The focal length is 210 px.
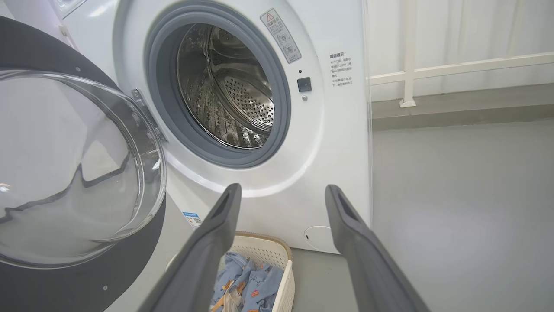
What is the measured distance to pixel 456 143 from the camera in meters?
0.805

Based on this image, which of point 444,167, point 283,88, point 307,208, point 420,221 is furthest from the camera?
point 444,167

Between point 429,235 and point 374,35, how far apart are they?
2.701ft

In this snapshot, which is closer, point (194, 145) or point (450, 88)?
point (194, 145)

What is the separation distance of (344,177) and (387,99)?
869 millimetres

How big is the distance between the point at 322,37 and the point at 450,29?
94.4 cm

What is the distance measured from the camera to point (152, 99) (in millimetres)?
456

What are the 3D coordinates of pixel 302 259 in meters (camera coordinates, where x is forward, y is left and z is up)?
(0.552, -0.075, -0.271)

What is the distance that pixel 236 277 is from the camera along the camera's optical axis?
47.5 cm

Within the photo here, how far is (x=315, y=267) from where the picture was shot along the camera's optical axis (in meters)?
0.525

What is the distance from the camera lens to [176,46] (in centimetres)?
43.3

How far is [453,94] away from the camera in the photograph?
101.9 centimetres

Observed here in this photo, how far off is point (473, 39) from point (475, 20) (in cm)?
7.1

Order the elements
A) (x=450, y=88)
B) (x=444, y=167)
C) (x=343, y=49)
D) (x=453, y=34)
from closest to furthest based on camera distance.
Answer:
(x=343, y=49) → (x=444, y=167) → (x=453, y=34) → (x=450, y=88)

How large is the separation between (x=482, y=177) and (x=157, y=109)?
92.8 centimetres

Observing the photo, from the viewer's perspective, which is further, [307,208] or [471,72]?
[471,72]

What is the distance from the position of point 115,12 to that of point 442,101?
4.199 feet

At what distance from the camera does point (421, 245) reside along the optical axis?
49.6cm

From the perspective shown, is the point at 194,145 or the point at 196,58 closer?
the point at 194,145

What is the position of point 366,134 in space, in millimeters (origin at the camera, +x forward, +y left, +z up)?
(324, -142, 33)

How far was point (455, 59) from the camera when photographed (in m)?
0.883

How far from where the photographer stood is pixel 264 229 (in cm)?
56.2

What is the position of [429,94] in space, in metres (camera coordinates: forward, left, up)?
(1.059, -0.794, 0.312)
